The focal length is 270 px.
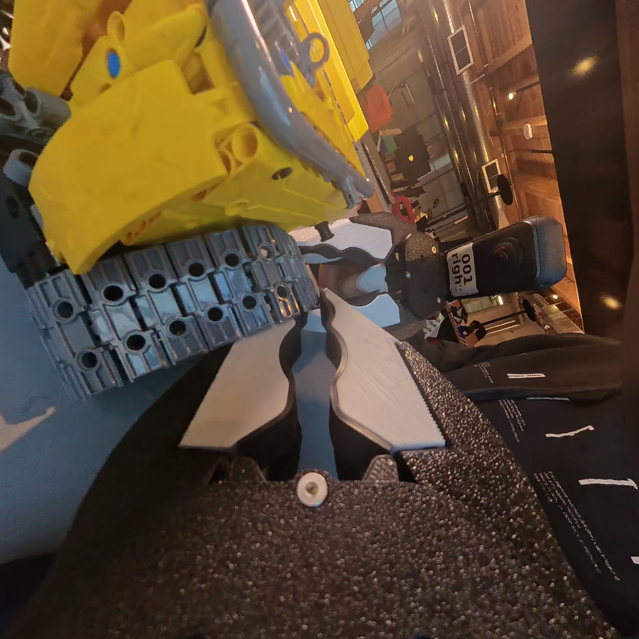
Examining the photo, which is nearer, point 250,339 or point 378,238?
point 250,339

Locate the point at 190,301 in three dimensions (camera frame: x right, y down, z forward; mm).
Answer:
(-38, -5, 79)

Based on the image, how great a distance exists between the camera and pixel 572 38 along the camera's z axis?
100.46 inches

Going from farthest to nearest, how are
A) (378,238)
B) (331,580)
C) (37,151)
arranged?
(378,238) > (37,151) > (331,580)

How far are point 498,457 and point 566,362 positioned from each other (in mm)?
310

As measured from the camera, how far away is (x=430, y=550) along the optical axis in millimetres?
44

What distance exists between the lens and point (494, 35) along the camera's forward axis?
4225 millimetres

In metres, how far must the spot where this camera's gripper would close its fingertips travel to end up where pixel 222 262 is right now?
0.076

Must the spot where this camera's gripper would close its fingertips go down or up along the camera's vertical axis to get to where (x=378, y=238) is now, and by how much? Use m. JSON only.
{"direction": "up", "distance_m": 0.046}

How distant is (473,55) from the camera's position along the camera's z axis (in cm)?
460.0

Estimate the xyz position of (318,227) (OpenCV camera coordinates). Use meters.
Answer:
(-0.001, -0.045, 0.130)

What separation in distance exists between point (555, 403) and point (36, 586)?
34.1cm

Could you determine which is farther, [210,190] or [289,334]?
[289,334]

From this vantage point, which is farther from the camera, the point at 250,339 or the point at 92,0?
the point at 250,339

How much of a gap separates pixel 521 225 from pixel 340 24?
96.6 centimetres

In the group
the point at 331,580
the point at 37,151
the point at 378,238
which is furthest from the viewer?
the point at 378,238

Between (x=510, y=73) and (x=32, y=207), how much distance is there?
660.1 centimetres

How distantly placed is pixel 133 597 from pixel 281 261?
8.6cm

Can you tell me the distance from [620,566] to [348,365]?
9.07 inches

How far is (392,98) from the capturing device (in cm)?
446.2

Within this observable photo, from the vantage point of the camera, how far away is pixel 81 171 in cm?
5.5

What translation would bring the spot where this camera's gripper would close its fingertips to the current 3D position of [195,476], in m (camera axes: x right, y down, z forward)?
(-0.027, 0.048, -0.095)

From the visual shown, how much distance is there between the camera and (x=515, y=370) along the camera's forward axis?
0.956 feet

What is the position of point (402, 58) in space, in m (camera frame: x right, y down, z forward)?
(1.418, -4.477, 4.597)

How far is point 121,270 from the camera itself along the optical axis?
7.2cm

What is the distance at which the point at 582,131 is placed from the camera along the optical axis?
9.554ft
